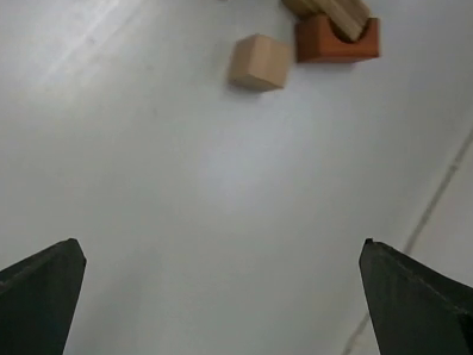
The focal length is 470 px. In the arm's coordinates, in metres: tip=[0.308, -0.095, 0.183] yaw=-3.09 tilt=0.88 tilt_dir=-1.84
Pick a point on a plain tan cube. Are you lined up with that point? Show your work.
Plain tan cube: at (261, 62)
Going straight down, the gripper lands at: (137, 212)
Offset right in the picture ~ 0.081 m
Offset up in the picture ~ 0.100 m
Picture right, in the arm's axes = (cos(yaw), sin(yaw)) = (cos(-3.09), sin(-3.09)) = (-0.999, -0.052)
Picture up, in the arm's axes = (-sin(yaw), cos(yaw)) = (0.052, -0.999)
Move = offset right * picture right + offset up * picture up = 0.081 * (-0.999, -0.052) + 0.100 * (0.052, -0.999) = (-0.076, -0.104) m
Target = tip + move = (0.308, -0.095) + (-0.076, -0.104) = (0.232, -0.199) m
Length of the move = sqrt((-0.076)**2 + (-0.104)**2) = 0.129 m
Lined up (within 0.02 m)? 0.129 >= 0.02, so no
